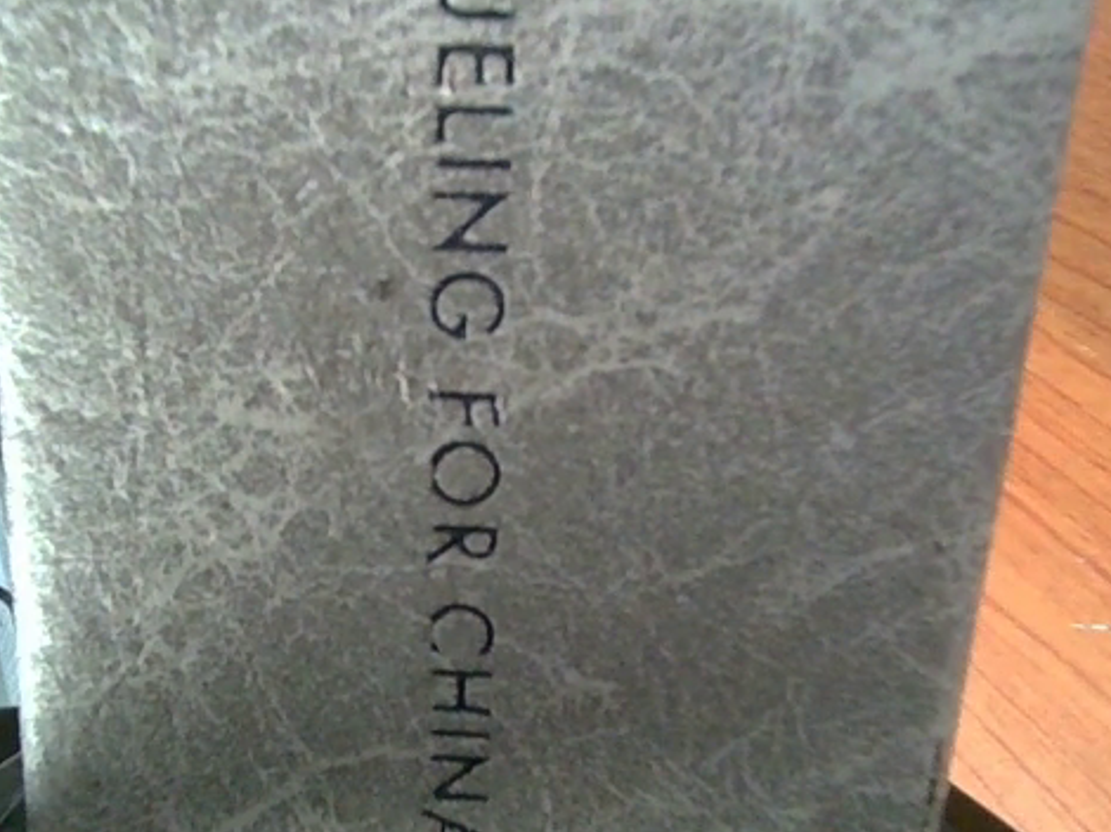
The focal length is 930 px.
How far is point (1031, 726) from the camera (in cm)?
17.2
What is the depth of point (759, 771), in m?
0.062
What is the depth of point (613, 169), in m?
0.055
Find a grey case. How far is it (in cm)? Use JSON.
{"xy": [507, 440], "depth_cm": 5.9}
